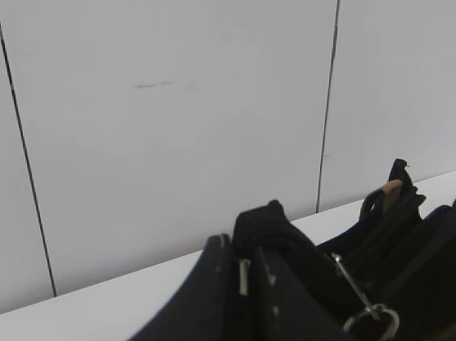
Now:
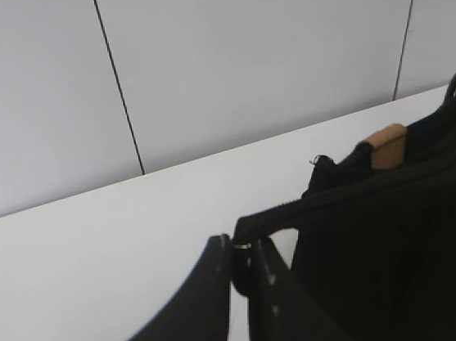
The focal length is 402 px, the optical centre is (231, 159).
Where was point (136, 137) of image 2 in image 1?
[49, 253]
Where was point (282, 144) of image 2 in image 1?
hidden
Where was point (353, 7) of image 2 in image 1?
[273, 131]
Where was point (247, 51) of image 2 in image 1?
[174, 167]
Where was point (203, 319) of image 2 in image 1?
on the gripper
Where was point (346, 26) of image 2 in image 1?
[268, 147]
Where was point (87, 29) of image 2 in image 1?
[5, 144]
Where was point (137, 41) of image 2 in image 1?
[59, 156]
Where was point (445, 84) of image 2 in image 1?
[361, 200]
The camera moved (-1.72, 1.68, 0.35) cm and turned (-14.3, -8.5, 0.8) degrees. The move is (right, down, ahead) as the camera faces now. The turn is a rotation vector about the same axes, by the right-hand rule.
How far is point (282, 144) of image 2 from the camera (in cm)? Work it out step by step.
Match in image 1: hidden, so can't triangulate
Depth by eye ≈ 53.5 cm
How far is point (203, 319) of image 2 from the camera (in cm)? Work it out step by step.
Match in image 1: it moves with the camera, so can't triangulate
Depth by eye ≈ 7.6 cm
